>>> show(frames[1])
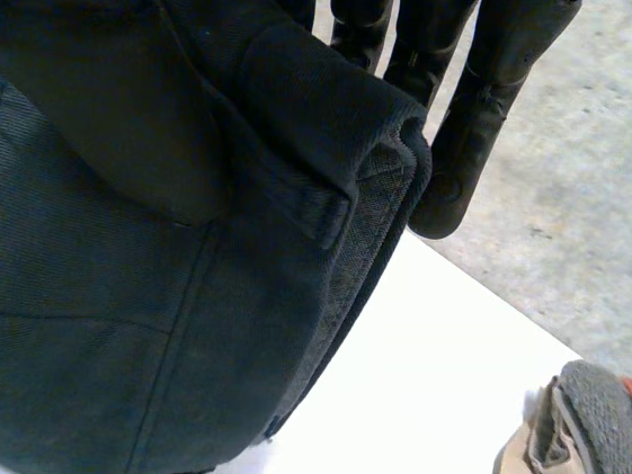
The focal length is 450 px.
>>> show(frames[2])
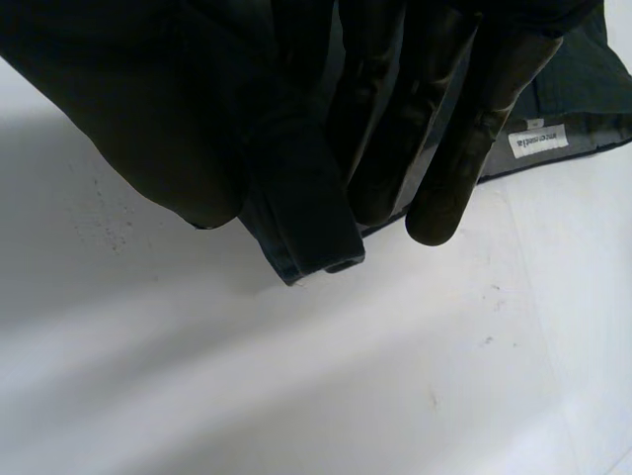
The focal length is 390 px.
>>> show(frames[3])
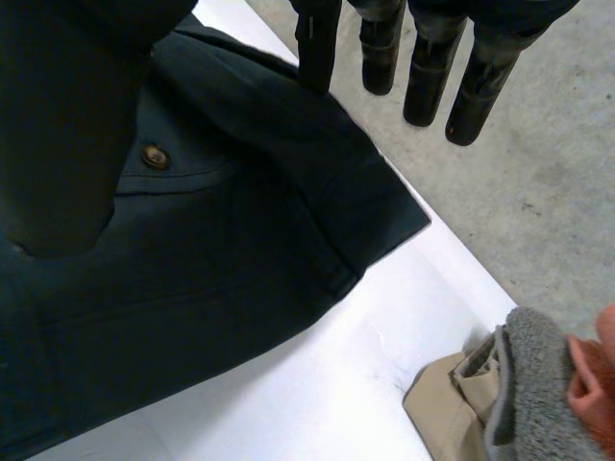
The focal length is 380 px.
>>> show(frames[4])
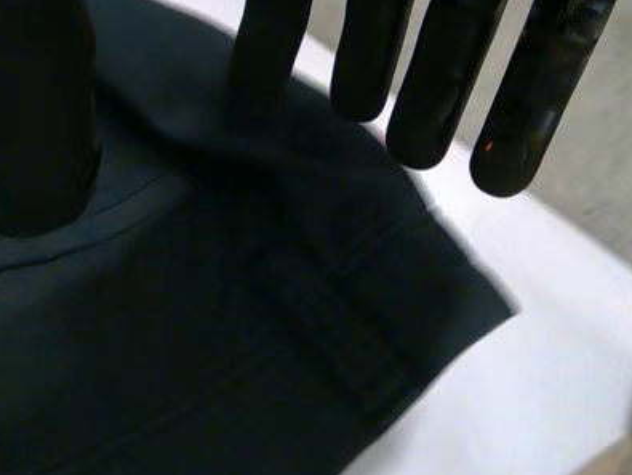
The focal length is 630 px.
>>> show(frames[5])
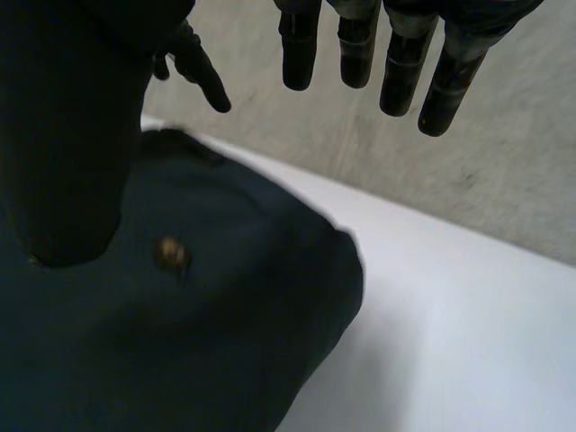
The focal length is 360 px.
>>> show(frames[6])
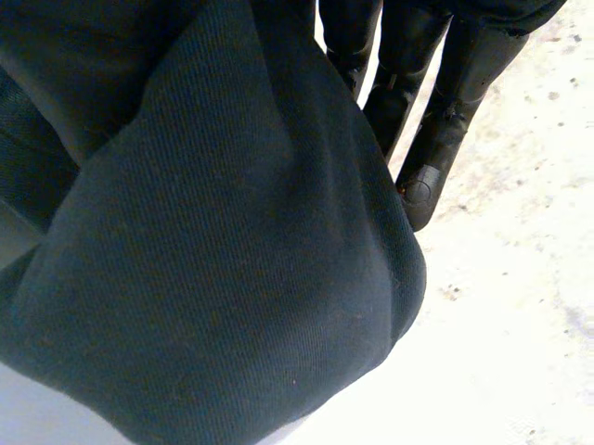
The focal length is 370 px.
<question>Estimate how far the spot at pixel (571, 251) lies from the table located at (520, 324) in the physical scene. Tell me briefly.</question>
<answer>About 11.4 cm.</answer>
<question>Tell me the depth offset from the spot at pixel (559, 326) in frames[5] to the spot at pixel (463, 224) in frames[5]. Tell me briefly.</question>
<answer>Estimated 22.3 cm.</answer>
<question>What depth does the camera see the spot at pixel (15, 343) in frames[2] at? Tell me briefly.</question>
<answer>Looks like 14.1 cm.</answer>
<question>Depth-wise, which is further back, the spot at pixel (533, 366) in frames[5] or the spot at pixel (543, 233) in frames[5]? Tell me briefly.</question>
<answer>That's the spot at pixel (543, 233) in frames[5].</answer>
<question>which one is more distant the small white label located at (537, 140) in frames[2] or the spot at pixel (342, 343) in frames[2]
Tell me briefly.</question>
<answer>The small white label located at (537, 140) in frames[2] is more distant.</answer>
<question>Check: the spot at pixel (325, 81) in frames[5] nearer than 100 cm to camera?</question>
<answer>yep</answer>
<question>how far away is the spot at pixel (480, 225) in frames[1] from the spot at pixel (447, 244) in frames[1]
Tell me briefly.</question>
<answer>Roughly 5.3 cm.</answer>
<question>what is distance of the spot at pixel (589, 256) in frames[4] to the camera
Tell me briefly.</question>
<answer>About 57.5 cm.</answer>
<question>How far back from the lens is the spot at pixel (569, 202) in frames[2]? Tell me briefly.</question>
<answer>The spot at pixel (569, 202) in frames[2] sits about 29.6 cm away.</answer>
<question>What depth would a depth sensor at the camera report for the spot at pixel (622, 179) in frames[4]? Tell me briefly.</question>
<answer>54.7 cm or so.</answer>
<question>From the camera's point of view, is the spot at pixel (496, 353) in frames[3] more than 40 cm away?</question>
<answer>nope</answer>
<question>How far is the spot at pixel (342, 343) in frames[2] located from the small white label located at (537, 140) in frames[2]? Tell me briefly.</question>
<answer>Approximately 20.6 cm.</answer>
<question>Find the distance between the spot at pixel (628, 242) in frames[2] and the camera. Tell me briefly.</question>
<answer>It's about 32.6 cm away.</answer>
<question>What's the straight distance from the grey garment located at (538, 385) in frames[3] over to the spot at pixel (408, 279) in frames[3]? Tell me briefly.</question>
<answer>roughly 16.6 cm</answer>
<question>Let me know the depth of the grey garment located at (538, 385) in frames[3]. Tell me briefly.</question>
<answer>23.2 cm from the camera.</answer>
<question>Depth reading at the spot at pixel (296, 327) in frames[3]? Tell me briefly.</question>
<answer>Roughly 23.0 cm from the viewpoint.</answer>
